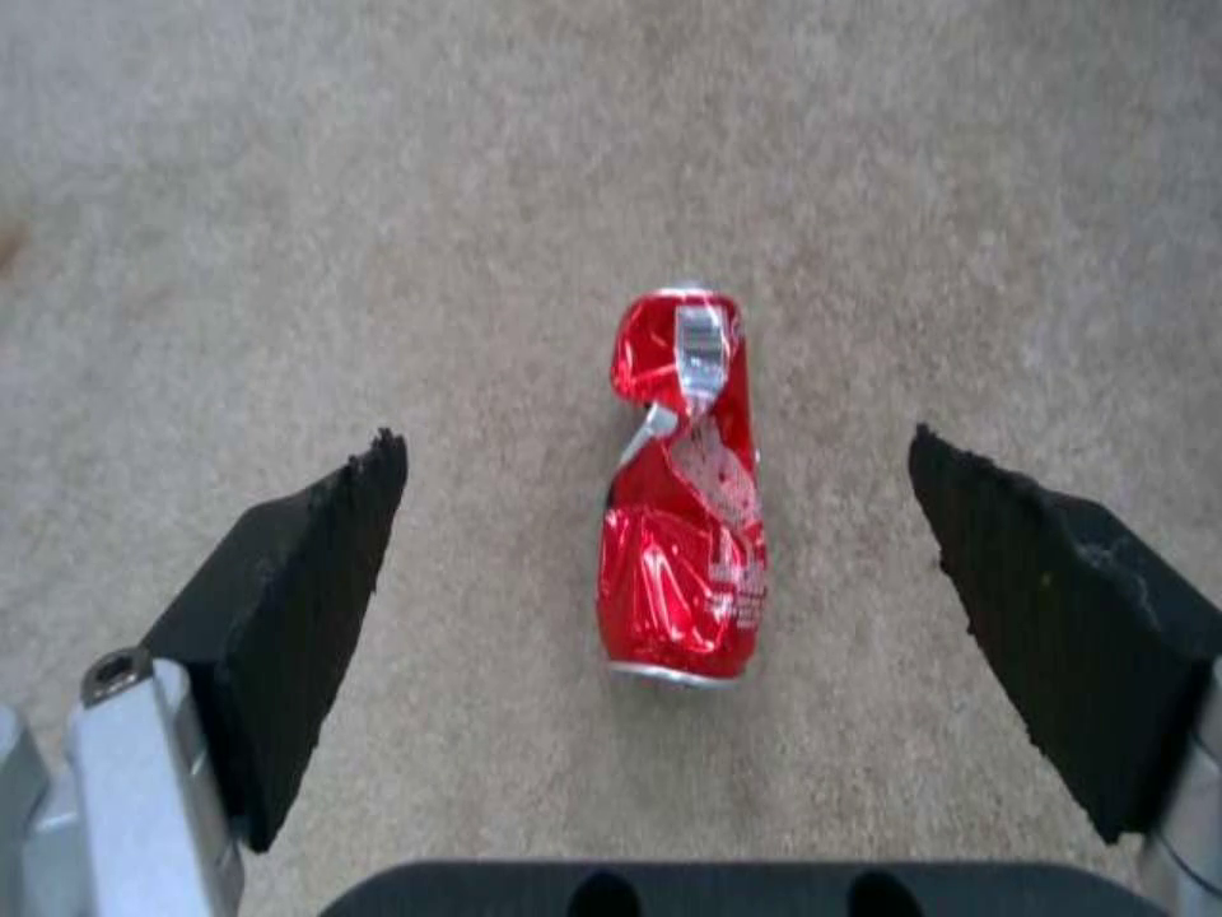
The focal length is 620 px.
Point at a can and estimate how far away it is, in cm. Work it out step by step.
Position in the image: (688, 510)
Endpoints: (610, 481), (757, 489)
Apparent span = √((757 - 610)² + (489 - 481)²) = 147 px
True span ≈ 5.7 cm
Depth = focal length × true span / apparent span = 620 × 5.7 / 147 = 24.0 cm
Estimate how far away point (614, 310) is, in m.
0.315
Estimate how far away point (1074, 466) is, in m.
0.291
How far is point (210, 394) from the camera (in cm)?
29.6
